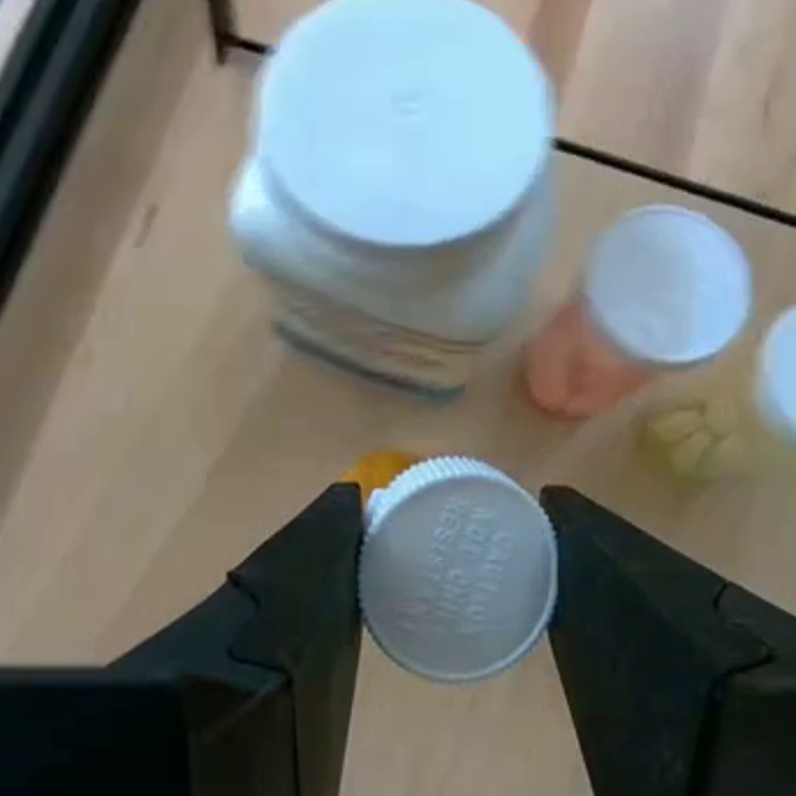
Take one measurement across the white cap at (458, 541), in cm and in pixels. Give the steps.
Physical size ≈ 2.7 cm
Endpoints: (458, 459), (458, 681)
Apparent size = 681 − 459 = 222 px
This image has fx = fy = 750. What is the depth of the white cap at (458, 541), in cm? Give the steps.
Distance = focal length × physical size / apparent size = 750 × 2.7 / 222 = 9.1 cm
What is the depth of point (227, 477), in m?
0.183
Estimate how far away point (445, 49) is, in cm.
9.4
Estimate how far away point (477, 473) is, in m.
0.092
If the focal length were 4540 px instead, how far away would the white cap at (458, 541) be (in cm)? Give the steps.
Distance = focal length × physical size / apparent size = 4540 × 2.7 / 222 = 55.2 cm
